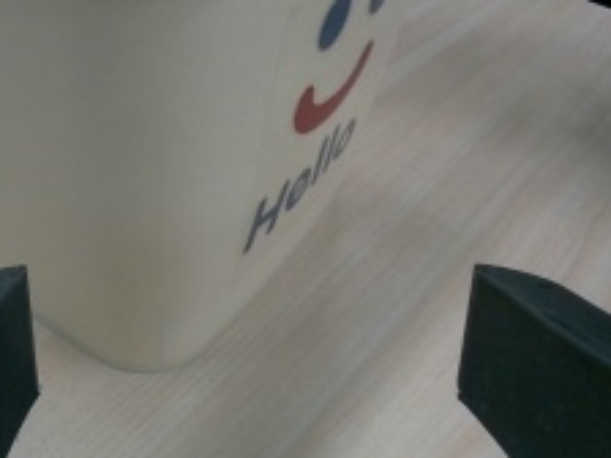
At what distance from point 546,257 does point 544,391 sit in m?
0.187

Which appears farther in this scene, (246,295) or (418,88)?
(418,88)

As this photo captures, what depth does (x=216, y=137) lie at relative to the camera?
0.413 ft

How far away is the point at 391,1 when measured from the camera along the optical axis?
0.176 meters

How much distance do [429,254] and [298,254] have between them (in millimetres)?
53

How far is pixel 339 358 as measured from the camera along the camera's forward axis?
20.2cm

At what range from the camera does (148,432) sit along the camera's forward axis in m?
0.168

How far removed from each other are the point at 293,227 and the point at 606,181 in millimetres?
173

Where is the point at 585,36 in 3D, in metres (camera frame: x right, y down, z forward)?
(0.173, -0.121, 0.414)

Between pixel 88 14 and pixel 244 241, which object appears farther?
pixel 244 241

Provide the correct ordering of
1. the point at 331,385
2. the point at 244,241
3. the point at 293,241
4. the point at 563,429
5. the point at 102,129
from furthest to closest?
the point at 293,241
the point at 331,385
the point at 244,241
the point at 102,129
the point at 563,429

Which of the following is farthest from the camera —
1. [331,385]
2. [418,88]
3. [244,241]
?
[418,88]

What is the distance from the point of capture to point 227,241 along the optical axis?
15.9 centimetres

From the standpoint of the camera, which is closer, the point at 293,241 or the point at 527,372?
the point at 527,372

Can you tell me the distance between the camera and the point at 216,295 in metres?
0.175

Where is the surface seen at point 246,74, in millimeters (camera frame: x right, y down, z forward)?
(-12, -31, 119)

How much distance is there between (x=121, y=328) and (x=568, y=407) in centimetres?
12.1

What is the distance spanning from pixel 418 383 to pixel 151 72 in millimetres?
141

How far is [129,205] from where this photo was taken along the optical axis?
0.429 ft

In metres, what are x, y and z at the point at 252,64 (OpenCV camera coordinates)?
(-0.011, -0.033, 0.118)

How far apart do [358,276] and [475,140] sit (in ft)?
0.391

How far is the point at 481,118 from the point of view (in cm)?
32.5

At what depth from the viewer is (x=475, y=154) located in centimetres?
30.2
